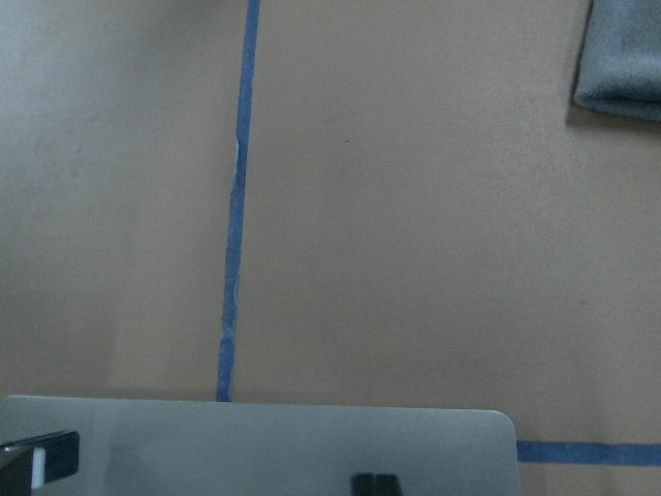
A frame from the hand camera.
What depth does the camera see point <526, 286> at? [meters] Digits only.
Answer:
0.265
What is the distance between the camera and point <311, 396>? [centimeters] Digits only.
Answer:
27.1
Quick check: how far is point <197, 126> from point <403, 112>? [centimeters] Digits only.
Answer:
14.8
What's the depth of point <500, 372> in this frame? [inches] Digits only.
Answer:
10.0
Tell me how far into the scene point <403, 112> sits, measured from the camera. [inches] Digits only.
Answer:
12.4
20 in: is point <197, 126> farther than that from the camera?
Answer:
no
